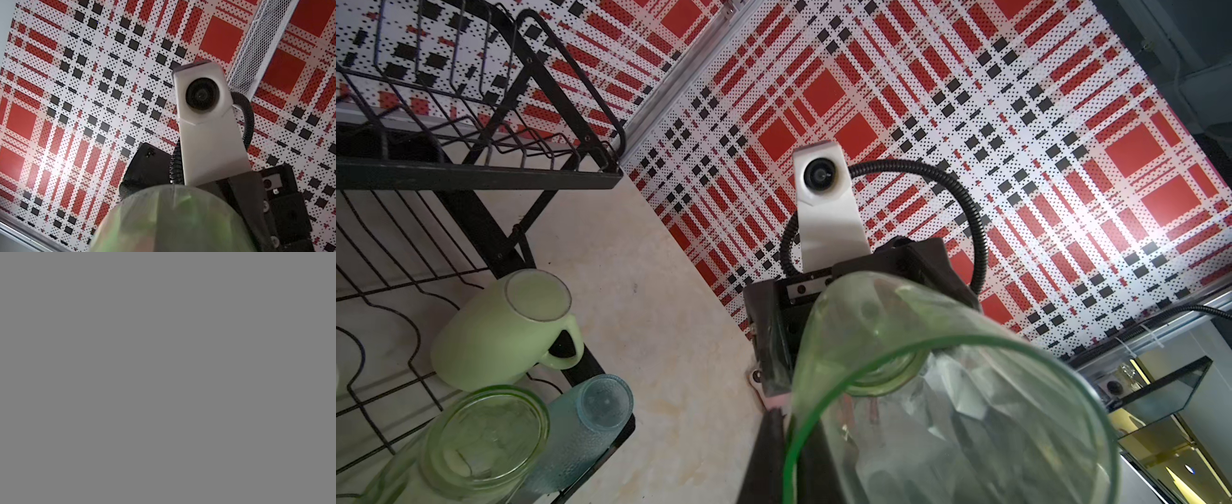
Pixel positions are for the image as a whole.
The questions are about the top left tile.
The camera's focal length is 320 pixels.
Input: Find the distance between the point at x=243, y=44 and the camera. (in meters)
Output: 0.633 m.
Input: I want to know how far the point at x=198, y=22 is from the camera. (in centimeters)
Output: 67.8 cm.
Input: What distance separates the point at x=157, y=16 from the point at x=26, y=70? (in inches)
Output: 13.4 in.
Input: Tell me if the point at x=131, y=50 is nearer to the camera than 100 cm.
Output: Yes.
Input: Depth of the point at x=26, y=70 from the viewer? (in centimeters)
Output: 78.4 cm.
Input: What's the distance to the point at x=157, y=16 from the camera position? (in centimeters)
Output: 69.5 cm.
